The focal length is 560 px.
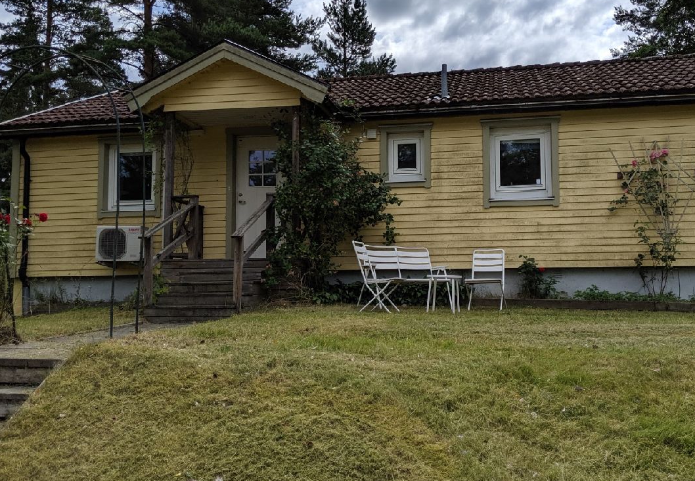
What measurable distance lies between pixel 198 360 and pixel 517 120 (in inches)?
277

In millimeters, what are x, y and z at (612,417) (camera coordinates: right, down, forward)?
(1732, 1155, 3595)

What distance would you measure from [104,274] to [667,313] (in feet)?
31.6

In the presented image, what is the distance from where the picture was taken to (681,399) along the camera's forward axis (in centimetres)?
377

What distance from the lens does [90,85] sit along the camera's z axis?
2139 centimetres

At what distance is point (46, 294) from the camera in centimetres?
1085

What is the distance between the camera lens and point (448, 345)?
511 centimetres

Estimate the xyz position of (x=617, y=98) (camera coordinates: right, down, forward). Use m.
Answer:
(4.34, -2.27, 8.71)

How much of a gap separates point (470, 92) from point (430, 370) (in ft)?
22.2

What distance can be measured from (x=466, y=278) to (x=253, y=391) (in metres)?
5.96

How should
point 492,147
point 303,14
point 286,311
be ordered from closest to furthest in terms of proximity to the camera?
point 286,311 → point 492,147 → point 303,14

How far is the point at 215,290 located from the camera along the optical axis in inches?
319

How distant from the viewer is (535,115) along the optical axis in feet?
30.3

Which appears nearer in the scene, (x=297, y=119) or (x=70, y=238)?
(x=297, y=119)

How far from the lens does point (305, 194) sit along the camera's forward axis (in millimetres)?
8473

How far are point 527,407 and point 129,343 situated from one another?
328cm

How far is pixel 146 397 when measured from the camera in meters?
3.96

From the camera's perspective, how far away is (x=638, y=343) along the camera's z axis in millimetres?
5066

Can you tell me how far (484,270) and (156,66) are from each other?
16704 mm

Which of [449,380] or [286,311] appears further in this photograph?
[286,311]

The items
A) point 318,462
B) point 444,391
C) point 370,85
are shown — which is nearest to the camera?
point 318,462

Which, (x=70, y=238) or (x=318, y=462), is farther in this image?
(x=70, y=238)

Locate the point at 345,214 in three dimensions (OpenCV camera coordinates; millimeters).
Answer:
(-20, -413, 8830)
